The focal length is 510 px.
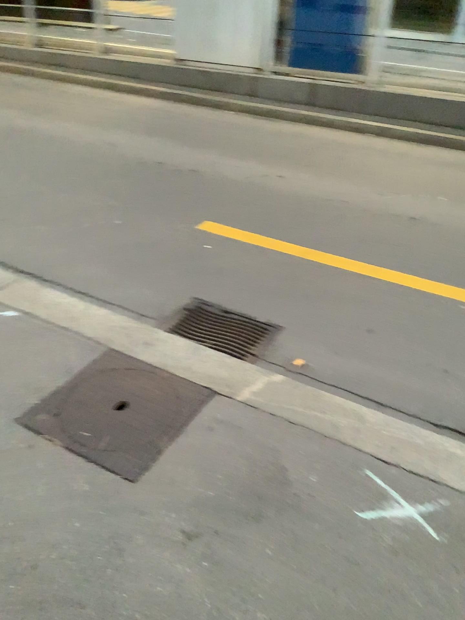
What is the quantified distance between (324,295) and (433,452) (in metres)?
1.22

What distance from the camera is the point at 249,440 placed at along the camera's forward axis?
1.82 metres

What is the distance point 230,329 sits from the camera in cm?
259

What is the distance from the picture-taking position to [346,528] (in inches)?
60.4

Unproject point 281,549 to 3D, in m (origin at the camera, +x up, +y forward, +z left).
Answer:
(-0.70, 1.45, -0.14)

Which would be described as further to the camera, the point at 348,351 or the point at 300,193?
the point at 300,193

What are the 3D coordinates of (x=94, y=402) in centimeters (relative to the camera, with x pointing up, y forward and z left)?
(-37, 195, 52)

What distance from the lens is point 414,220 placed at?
3.87 metres

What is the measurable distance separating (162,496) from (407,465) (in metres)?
0.84

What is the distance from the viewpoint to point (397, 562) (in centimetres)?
145

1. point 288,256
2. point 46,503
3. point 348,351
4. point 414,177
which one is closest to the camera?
point 46,503

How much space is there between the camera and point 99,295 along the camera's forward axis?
9.06 feet

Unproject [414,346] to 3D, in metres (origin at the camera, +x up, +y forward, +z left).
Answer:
(-0.21, 2.52, -0.90)

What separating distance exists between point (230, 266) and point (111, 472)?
1712 mm

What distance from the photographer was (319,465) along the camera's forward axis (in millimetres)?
1742

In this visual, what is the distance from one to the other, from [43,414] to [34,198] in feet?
8.41

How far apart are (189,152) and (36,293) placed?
2.67 m

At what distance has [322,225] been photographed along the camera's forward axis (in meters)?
3.72

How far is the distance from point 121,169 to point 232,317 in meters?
2.40

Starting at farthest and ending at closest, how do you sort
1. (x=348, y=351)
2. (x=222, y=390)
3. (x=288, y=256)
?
(x=288, y=256)
(x=348, y=351)
(x=222, y=390)

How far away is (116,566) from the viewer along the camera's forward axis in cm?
137

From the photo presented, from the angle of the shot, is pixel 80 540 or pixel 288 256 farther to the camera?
pixel 288 256
